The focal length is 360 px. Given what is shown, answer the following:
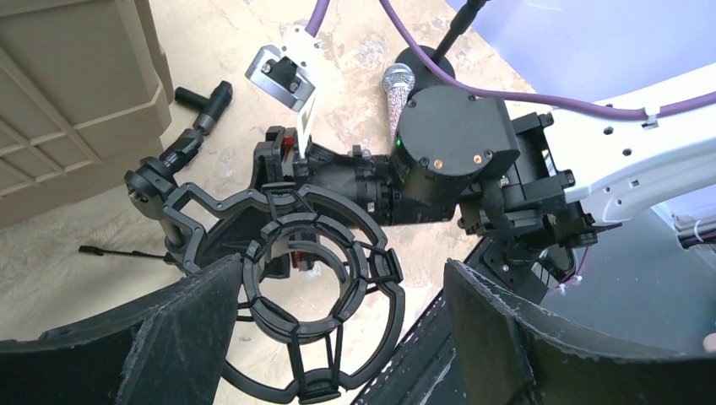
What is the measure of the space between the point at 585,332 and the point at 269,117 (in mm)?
496

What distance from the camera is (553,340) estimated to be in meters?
0.071

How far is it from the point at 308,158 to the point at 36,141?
0.151 metres

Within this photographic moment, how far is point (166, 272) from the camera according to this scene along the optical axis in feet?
1.344

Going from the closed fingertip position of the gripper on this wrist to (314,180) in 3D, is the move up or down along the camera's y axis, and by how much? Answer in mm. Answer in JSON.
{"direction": "up", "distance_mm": 42}

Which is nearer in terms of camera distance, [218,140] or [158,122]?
[158,122]

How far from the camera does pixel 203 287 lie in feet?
0.350

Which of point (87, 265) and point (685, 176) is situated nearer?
point (685, 176)

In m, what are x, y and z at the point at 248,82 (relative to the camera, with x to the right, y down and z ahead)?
(-0.166, -0.178, 0.521)

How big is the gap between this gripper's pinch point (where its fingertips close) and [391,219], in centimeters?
12.9

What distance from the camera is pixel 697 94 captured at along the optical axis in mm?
217

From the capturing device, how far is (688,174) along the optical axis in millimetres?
241

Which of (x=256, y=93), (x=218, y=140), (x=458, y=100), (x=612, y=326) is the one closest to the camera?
(x=458, y=100)

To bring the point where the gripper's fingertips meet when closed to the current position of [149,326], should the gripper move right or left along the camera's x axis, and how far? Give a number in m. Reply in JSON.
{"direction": "left", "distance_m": 0.039}

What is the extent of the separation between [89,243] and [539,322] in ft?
1.525

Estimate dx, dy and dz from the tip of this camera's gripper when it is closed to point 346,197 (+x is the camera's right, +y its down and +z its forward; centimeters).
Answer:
(-0.4, -3.0, 10.9)

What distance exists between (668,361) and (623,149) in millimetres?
235

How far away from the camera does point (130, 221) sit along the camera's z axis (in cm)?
41.6

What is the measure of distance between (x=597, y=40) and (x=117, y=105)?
71.1 cm

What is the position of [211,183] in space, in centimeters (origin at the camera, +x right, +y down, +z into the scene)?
(-19.3, -2.8, 45.8)

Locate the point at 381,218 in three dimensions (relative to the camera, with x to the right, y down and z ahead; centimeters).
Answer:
(1.3, 0.9, 27.2)

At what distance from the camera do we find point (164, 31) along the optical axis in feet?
1.665

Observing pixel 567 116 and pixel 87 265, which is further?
pixel 87 265

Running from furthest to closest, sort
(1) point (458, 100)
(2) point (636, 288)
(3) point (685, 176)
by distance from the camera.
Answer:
(2) point (636, 288) → (3) point (685, 176) → (1) point (458, 100)

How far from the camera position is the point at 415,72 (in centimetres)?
59.8

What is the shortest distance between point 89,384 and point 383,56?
0.626m

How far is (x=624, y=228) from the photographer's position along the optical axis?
640mm
